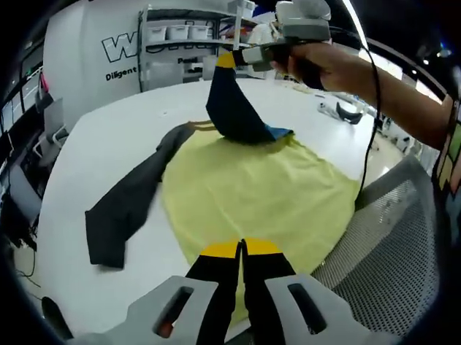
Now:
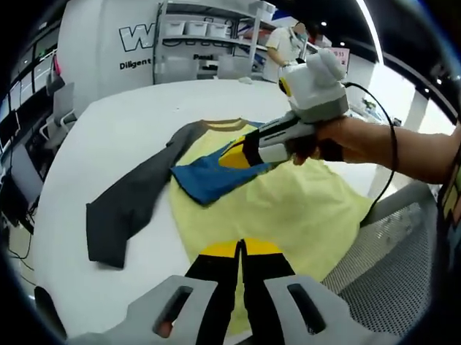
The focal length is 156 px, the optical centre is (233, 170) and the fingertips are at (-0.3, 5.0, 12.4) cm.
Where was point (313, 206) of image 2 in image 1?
[303, 193]
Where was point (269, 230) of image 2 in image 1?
[260, 221]
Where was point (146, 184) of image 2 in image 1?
[139, 188]
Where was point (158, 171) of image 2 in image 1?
[150, 174]
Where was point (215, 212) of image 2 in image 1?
[207, 208]
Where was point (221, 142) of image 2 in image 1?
[208, 141]
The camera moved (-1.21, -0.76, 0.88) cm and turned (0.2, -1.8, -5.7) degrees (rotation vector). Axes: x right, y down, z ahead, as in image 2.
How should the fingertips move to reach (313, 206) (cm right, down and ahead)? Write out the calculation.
Match in image 1: (303, 193)
Lens distortion: too large to triangulate
Estimated depth ≈ 24.2 cm
Right of the camera ≈ 13.9 cm
Down from the camera ≈ 6.3 cm
From the fingertips = (right, down, depth) − fingertips = (13.9, 6.3, 24.2) − (-0.3, 5.0, 12.4) = (14.2, 1.3, 11.8) cm
If I closed now, would that point be between the fingertips? no
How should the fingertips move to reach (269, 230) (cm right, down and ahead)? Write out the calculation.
Match in image 1: (260, 221)
Lens distortion: small
Without the rotation = (260, 221) rotated by (-0.2, 1.8, 5.7) degrees = (260, 225)
Shift in x = 260 − 269 = -9 px, too small to triangulate
Estimated depth ≈ 20.0 cm
Right of the camera ≈ 4.9 cm
Down from the camera ≈ 8.4 cm
From the fingertips = (right, down, depth) − fingertips = (4.9, 8.4, 20.0) − (-0.3, 5.0, 12.4) = (5.2, 3.4, 7.6) cm
If I closed now, would that point be between the fingertips? no
